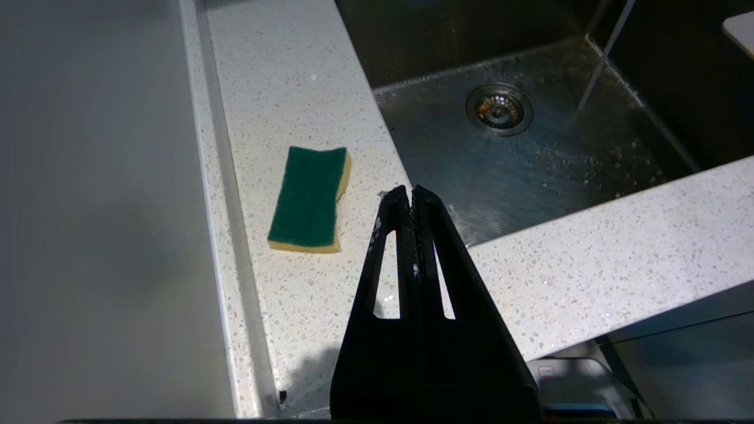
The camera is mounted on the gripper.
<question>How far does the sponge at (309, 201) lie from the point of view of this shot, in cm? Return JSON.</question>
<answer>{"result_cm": 36.6}</answer>
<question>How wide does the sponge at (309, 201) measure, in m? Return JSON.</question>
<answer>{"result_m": 0.059}</answer>
